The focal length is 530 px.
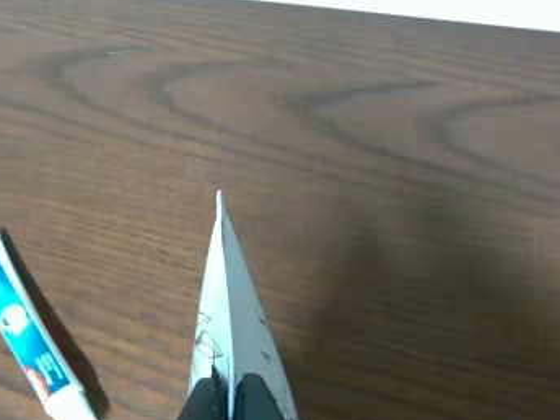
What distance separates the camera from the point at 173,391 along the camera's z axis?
0.281 metres

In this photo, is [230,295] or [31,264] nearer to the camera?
[230,295]

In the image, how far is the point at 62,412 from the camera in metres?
0.255

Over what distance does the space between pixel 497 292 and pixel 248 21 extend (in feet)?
0.879

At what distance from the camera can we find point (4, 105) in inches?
14.96

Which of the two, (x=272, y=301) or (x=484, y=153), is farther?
(x=484, y=153)

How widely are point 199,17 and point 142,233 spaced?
7.70 inches

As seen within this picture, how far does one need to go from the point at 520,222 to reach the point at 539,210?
1.5 centimetres

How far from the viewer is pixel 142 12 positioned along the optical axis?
1.401ft

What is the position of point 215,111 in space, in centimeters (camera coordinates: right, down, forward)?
(-4.7, -7.0, 37.6)

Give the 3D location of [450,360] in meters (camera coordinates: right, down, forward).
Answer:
(0.091, 0.082, 0.293)

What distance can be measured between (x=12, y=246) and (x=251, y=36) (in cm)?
23.4

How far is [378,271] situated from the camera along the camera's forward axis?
1.042 feet

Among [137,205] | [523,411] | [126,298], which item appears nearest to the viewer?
[523,411]

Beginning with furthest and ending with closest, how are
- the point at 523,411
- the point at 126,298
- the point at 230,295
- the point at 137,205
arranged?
the point at 137,205 → the point at 126,298 → the point at 523,411 → the point at 230,295

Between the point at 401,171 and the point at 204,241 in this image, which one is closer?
the point at 204,241

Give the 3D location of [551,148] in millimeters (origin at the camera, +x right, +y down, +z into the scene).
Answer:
(175, -39, 361)

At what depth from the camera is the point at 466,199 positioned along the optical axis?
342 millimetres

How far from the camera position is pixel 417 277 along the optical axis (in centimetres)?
31.6

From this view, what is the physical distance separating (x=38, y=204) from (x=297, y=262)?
17.5 cm

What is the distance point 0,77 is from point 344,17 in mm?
271

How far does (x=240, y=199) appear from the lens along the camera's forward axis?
1.118 ft

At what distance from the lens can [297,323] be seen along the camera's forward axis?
30.1cm
